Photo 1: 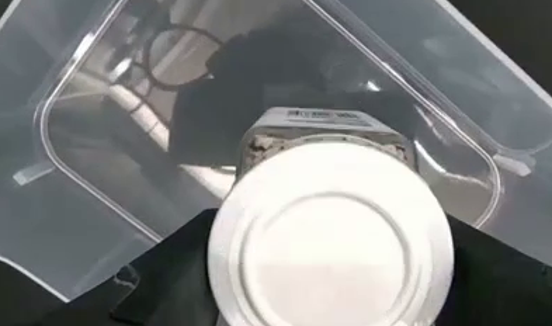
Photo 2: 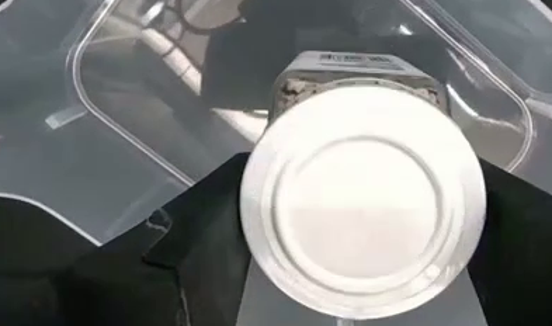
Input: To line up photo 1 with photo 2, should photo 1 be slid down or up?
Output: up
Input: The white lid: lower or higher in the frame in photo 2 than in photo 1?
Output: higher
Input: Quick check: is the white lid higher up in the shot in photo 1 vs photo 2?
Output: no
